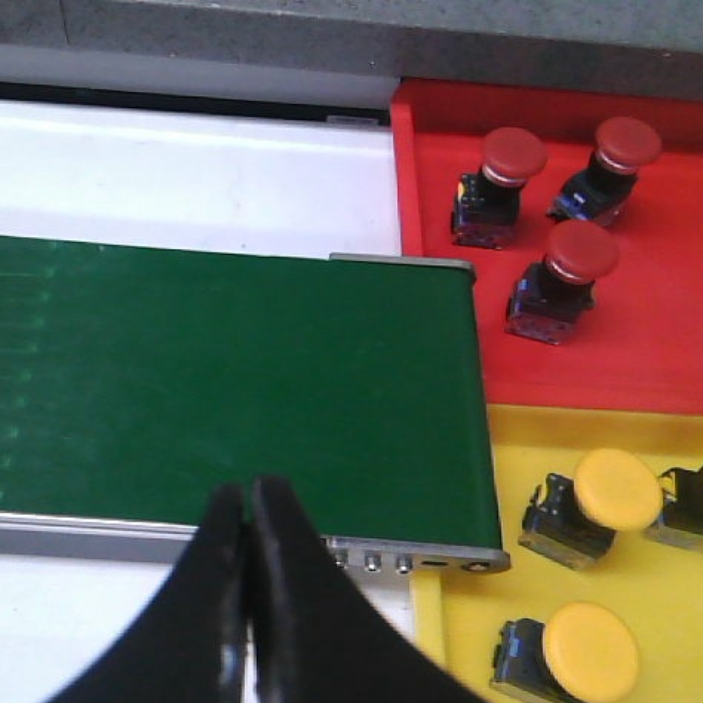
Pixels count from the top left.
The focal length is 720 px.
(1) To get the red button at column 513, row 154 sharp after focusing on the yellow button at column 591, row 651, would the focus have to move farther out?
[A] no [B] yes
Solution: B
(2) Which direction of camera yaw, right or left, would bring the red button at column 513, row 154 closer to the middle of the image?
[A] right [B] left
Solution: A
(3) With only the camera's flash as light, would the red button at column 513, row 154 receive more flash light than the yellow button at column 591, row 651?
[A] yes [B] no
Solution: B
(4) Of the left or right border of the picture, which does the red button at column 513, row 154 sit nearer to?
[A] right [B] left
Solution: A
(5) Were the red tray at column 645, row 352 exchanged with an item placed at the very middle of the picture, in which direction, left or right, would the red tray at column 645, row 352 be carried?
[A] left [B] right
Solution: A
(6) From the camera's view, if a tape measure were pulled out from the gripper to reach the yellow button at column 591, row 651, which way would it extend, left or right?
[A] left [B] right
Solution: B
